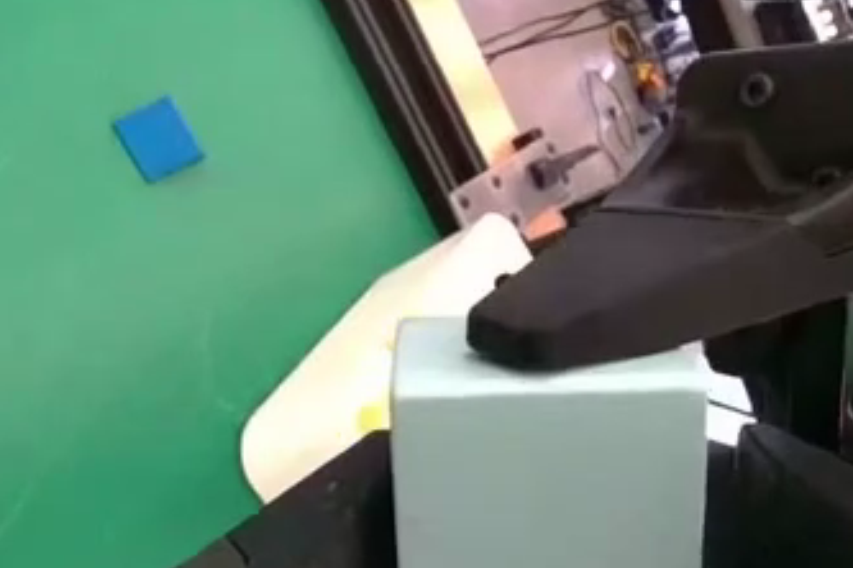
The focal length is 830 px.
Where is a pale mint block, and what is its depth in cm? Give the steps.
Location: (546, 487)
Endpoints: (395, 484), (705, 484)
Size in pixels = 705 - 395 = 310 px
Actual size ≈ 3.2 cm
Distance = focal length × actual size / size in pixels = 830 × 3.2 / 310 = 8.6 cm
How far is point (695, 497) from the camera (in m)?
0.087
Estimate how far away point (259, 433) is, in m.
0.370
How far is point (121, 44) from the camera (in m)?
0.374
